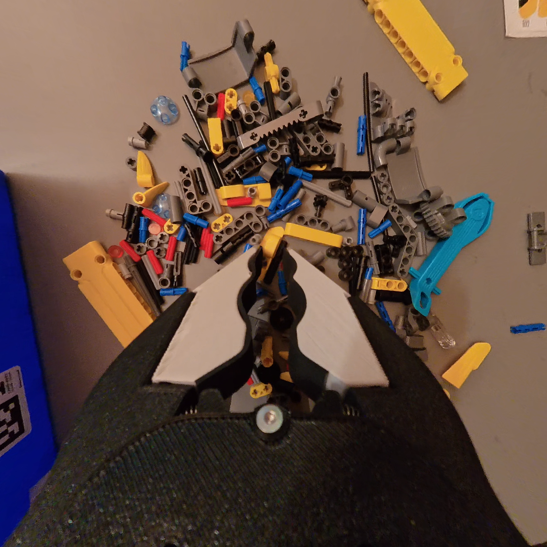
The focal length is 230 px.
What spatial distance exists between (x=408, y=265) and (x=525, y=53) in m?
0.176

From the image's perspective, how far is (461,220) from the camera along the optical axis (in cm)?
14.9

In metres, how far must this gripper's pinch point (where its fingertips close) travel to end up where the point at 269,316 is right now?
0.043

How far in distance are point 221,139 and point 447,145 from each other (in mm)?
157

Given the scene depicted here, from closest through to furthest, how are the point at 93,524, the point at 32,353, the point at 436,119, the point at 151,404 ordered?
the point at 93,524
the point at 151,404
the point at 32,353
the point at 436,119

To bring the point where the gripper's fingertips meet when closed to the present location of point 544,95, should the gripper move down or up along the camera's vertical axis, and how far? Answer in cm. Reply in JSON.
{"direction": "up", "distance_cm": 11.5}

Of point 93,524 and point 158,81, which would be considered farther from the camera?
point 158,81

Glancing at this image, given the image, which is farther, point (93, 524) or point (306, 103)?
point (306, 103)

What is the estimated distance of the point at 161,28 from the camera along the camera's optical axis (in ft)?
0.475

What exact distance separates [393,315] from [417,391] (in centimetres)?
11.4

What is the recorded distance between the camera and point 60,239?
0.146 metres

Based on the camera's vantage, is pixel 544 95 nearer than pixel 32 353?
No

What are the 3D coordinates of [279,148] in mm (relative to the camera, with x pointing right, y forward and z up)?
(4, 149, 81)

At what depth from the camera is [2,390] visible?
0.121 m

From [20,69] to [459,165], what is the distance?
0.959 ft

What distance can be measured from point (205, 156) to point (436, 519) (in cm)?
16.8

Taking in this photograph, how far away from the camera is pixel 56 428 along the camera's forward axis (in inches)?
5.91

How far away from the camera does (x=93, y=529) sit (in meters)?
0.038

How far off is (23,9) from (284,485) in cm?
26.7

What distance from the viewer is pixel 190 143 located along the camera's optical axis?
0.143 meters

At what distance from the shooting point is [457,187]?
0.165m

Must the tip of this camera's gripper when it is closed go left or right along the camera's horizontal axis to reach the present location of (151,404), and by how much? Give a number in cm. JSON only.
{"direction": "left", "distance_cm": 3.1}

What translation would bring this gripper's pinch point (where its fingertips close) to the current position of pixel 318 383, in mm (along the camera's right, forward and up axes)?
(14, -84, -47)

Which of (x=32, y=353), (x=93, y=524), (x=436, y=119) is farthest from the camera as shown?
(x=436, y=119)

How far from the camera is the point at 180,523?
38 millimetres

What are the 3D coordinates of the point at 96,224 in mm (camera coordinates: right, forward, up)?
(-114, 147, 32)

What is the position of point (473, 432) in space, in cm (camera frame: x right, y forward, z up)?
(15.1, 17.3, -12.0)
